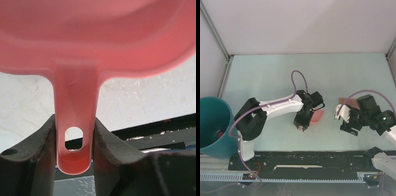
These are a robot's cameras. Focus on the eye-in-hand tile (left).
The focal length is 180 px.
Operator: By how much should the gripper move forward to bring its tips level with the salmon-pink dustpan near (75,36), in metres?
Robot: roughly 0.028 m
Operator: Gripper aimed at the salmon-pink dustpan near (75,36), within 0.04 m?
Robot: no
